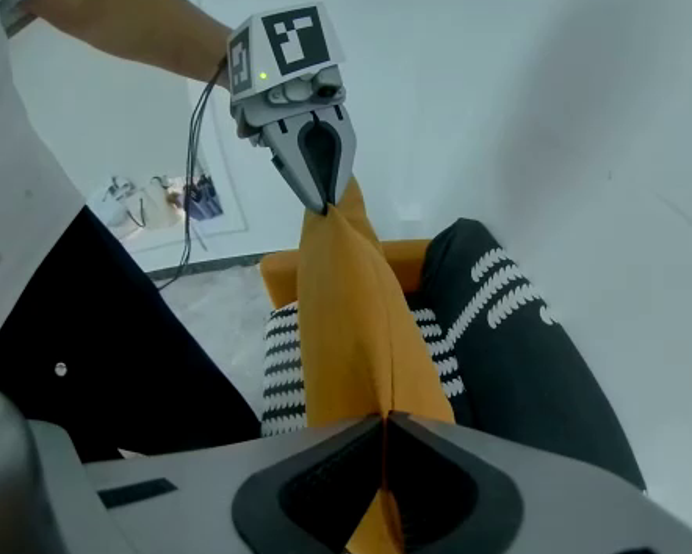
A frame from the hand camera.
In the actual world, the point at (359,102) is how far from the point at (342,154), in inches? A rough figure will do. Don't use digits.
Thirty-eight inches.

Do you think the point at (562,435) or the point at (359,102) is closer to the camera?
The point at (562,435).

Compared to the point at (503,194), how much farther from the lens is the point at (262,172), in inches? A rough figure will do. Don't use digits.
Twenty-seven inches.

